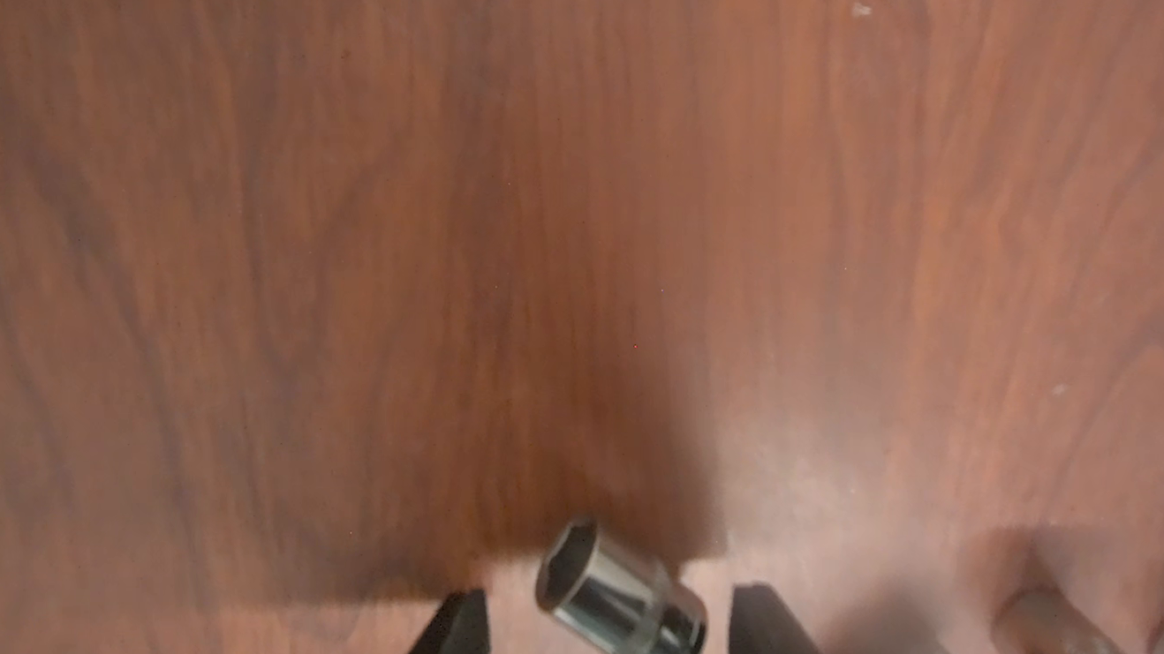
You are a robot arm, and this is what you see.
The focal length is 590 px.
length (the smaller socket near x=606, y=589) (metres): 0.03
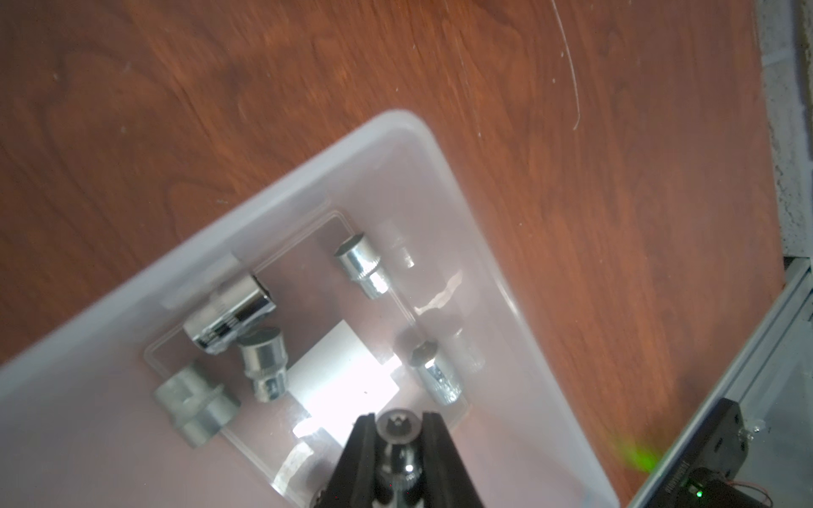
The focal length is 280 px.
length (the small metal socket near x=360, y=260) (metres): 0.03
